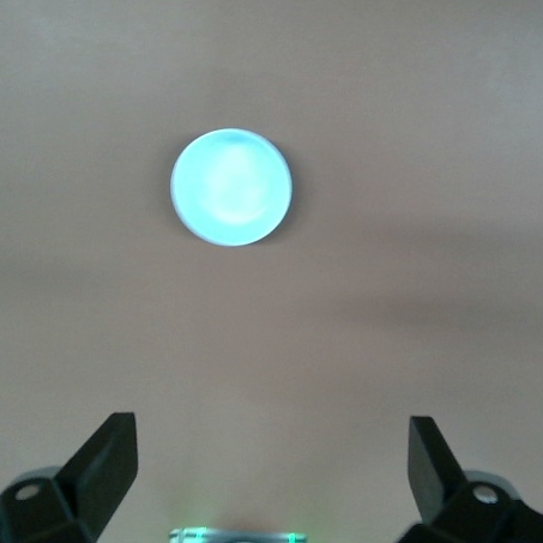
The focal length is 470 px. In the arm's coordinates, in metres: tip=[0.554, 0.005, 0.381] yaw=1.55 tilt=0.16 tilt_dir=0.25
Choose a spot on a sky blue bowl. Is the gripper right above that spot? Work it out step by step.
Sky blue bowl: at (230, 178)
Going straight down, the gripper lands at: (279, 225)
Gap right in the image: about -0.053 m
Gap up in the image: about 0.048 m
Image right, in the arm's axes = (cos(yaw), sin(yaw)) = (cos(1.55), sin(1.55)) = (0.021, 1.000)
Image up, in the arm's axes = (-sin(yaw), cos(yaw)) = (-1.000, 0.021)
Move = gap right * image right + gap up * image up = -0.053 * (0.021, 1.000) + 0.048 * (-1.000, 0.021) = (-0.049, -0.052) m
Target = tip + move = (0.554, 0.005) + (-0.049, -0.052) = (0.505, -0.047) m
Length of the move = sqrt((-0.049)^2 + (-0.052)^2) = 0.071 m
Lined up (within 0.02 m)? 0.071 >= 0.02, so no
